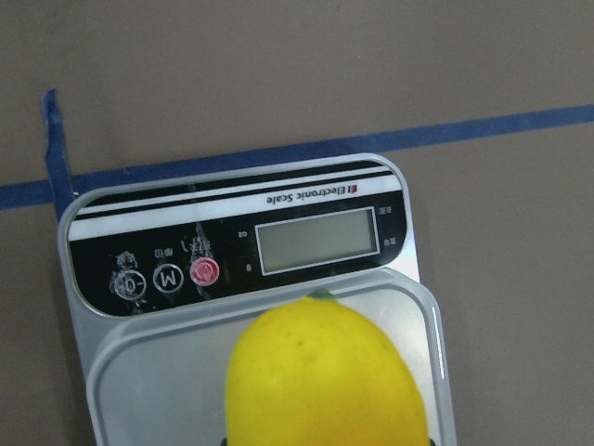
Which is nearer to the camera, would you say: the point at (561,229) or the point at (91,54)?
The point at (91,54) is in front.
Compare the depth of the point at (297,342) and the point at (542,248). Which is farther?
The point at (542,248).
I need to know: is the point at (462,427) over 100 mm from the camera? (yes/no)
Yes
